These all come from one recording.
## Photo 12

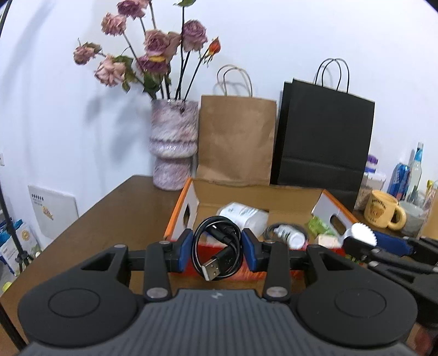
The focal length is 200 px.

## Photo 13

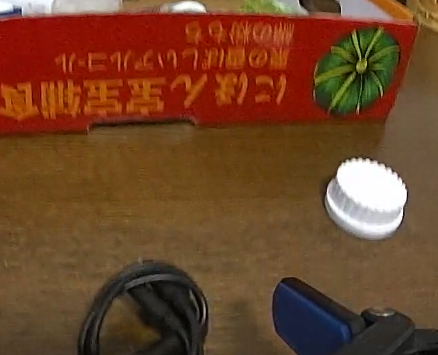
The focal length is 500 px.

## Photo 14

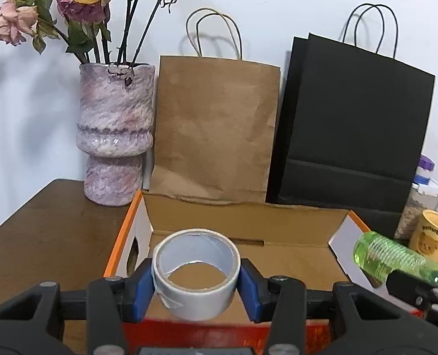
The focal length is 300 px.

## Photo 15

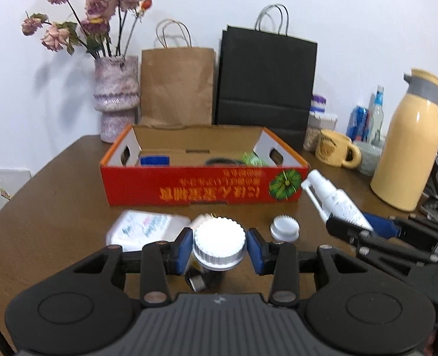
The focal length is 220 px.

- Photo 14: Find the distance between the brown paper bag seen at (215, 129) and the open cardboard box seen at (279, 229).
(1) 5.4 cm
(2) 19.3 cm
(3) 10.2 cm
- 2
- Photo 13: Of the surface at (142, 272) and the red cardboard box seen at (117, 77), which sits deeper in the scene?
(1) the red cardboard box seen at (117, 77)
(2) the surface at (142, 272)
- 1
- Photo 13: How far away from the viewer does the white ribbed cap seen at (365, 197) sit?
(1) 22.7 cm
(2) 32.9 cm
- 1
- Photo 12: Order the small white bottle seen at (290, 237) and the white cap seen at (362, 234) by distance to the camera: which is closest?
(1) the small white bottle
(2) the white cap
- 2
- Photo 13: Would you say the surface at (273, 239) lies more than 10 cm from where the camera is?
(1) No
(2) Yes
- 2
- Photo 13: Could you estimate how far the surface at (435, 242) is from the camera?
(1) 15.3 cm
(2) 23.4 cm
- 2
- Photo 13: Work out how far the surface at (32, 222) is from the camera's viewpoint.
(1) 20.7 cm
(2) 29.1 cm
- 1
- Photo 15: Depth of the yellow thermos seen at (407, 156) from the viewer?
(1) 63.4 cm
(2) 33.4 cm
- 2
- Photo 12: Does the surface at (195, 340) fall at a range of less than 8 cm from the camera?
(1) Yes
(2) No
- 1
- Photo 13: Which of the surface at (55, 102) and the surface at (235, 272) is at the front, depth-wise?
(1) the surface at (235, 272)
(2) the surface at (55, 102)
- 1
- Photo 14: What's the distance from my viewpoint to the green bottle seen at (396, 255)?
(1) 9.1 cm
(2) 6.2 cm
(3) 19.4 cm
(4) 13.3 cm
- 3
